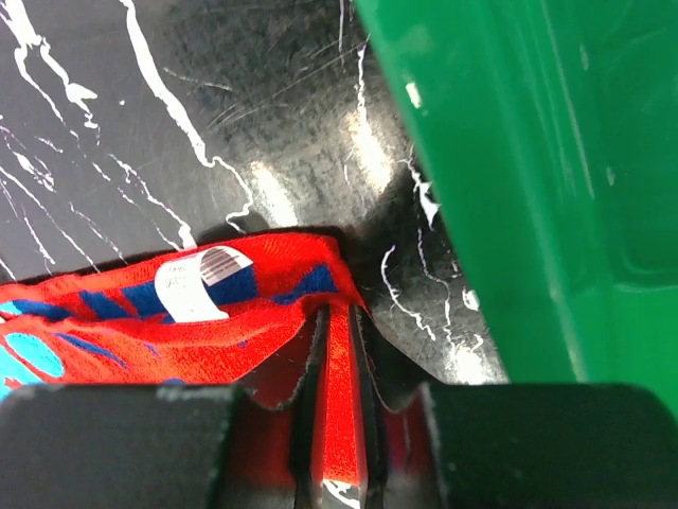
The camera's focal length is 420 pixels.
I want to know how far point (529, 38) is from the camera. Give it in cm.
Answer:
The camera is 8.7 cm from point (529, 38).
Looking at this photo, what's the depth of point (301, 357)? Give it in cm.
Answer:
Its depth is about 10.3 cm.
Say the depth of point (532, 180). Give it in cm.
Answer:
About 10.3 cm.
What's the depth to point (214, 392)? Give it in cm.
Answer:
Close to 4.0 cm.
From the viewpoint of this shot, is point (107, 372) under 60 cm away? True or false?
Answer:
true
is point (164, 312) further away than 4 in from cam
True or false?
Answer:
true
